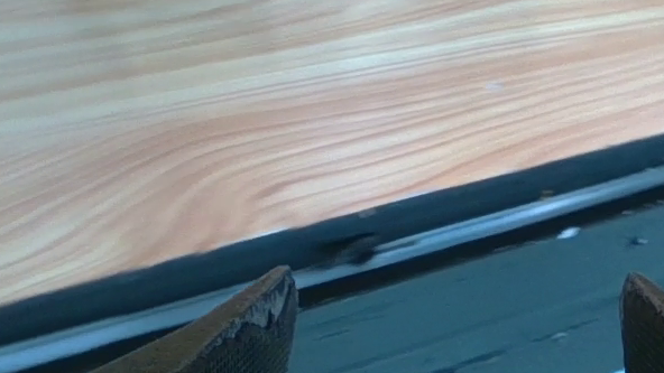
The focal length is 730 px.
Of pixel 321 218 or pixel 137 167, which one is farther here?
pixel 321 218

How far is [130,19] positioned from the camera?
179 millimetres

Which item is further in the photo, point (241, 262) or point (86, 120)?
point (241, 262)

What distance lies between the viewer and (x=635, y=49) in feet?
0.760

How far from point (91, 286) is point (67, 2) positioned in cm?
9.1

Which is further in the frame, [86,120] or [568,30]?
[568,30]

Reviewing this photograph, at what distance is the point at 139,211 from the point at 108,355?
64 mm

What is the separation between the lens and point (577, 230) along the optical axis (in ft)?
0.925

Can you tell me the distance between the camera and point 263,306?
0.127 metres

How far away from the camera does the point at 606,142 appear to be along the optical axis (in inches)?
10.05

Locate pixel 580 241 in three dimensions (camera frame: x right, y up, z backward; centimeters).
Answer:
(10.2, -2.3, -28.7)

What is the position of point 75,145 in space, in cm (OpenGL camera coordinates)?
(-6.3, 1.0, -19.5)

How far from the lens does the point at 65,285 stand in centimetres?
22.3

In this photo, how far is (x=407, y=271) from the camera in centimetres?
27.0

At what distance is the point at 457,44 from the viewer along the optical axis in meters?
0.209

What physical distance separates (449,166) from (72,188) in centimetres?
11.1

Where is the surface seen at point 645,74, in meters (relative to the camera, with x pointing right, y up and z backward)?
(0.109, 0.039, -0.240)

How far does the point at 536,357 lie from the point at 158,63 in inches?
8.76

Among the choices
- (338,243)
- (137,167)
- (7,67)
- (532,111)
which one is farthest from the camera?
(338,243)

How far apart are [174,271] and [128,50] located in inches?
3.19

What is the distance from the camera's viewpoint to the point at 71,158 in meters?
0.197

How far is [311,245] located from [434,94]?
0.073 meters

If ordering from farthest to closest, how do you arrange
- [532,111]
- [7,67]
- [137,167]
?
[532,111] → [137,167] → [7,67]
